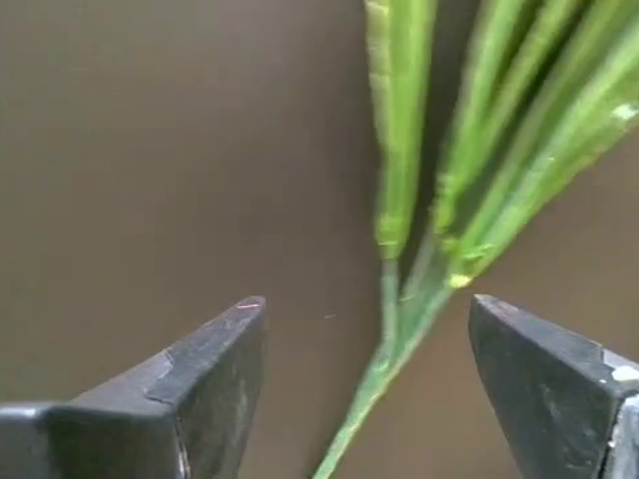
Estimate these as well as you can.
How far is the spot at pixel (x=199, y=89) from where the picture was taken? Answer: 12.0 cm, roughly.
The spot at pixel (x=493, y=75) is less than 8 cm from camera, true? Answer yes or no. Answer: No
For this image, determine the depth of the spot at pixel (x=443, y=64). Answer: Somewhere near 11.0 cm.
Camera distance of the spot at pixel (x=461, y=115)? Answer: The camera is 11.3 cm from the spot at pixel (x=461, y=115).
